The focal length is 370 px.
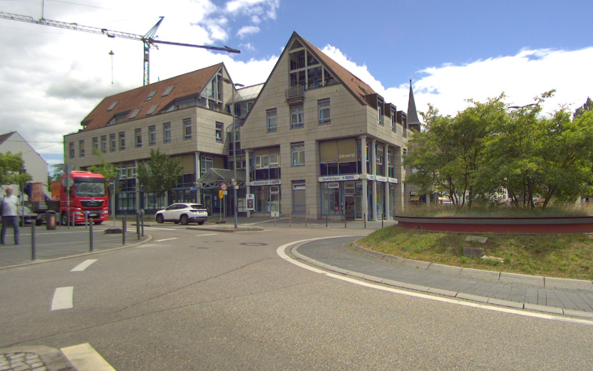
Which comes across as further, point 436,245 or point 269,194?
point 269,194

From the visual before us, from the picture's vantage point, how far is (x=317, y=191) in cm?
3316

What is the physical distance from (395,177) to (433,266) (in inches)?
1207

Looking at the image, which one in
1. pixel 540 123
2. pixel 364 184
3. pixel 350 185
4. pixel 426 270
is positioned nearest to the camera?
pixel 426 270

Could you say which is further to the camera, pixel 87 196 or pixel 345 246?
pixel 87 196

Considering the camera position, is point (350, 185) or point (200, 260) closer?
point (200, 260)

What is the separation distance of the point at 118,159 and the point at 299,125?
982 inches

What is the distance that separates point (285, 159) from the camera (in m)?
34.3

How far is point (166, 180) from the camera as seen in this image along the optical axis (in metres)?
35.0

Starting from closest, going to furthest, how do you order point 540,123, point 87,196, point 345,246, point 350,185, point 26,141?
point 540,123 < point 345,246 < point 87,196 < point 350,185 < point 26,141

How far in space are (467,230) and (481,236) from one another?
71cm

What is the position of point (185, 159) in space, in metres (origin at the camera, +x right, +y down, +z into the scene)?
(-11.72, -2.57, 39.15)

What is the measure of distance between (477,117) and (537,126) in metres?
1.94

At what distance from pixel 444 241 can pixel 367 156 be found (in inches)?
926

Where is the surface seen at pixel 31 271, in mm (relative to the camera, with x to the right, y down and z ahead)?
(-5369, 1672, 7478)

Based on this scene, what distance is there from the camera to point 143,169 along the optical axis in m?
34.6

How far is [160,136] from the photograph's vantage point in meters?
40.3

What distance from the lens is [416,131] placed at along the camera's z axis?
14.3 m

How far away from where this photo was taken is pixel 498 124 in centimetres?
1027

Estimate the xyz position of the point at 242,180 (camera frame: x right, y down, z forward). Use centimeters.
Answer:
(-549, -44, 3763)

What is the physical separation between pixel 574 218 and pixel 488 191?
13.0 feet

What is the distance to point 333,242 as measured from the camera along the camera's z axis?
13.5 metres

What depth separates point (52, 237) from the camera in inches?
552
